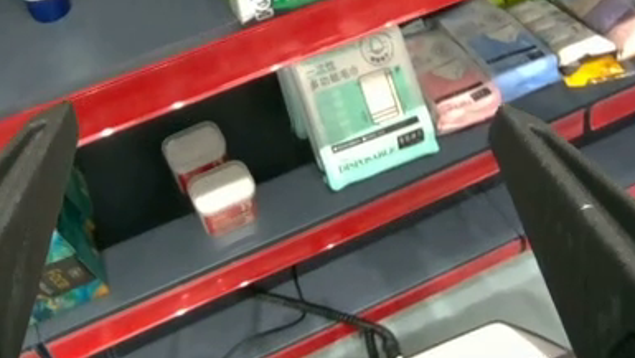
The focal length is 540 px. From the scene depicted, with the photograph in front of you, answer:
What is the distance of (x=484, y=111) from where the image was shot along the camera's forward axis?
2.862 feet

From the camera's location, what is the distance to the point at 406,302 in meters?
1.220

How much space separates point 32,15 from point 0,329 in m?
0.404

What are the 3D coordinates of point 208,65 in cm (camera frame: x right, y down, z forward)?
(-8.3, -8.7, 40.5)

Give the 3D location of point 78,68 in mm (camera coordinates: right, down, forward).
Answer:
(-178, -82, 382)

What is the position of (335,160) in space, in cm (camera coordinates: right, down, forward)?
(2.4, -2.7, 78.5)

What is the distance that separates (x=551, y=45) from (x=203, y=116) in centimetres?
57.5

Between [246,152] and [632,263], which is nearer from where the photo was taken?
[632,263]

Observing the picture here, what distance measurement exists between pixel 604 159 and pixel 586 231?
4.528ft

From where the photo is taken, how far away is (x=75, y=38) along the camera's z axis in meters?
0.400

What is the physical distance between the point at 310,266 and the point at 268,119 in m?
0.442

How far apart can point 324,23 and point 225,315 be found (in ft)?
2.711

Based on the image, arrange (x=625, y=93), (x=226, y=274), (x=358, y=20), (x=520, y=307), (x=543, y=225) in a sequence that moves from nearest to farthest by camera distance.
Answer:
(x=543, y=225)
(x=358, y=20)
(x=226, y=274)
(x=625, y=93)
(x=520, y=307)

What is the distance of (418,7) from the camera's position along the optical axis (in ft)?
1.506

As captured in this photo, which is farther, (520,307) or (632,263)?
(520,307)

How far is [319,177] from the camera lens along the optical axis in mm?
818

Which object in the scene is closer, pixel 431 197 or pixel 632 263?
pixel 632 263

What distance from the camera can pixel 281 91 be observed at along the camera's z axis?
2.883 ft

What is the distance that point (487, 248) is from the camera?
1239 mm

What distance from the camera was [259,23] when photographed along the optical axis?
1.335 ft

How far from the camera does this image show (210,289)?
2.527 ft

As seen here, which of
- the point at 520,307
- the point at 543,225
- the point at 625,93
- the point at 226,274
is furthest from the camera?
the point at 520,307

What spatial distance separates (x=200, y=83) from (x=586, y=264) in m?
0.351
